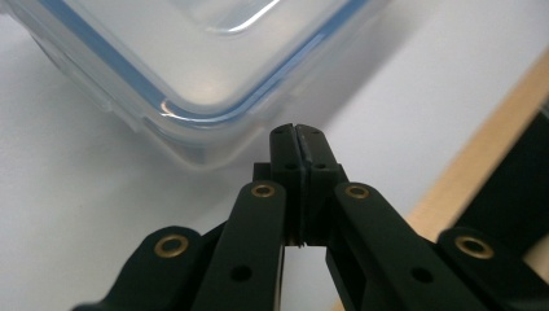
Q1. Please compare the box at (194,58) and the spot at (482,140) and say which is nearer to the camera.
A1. The box at (194,58), by the look of it.

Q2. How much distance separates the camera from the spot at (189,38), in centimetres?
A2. The camera is 15.6 cm from the spot at (189,38).

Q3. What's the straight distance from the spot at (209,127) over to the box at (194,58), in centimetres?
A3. The distance is about 4.2 cm.

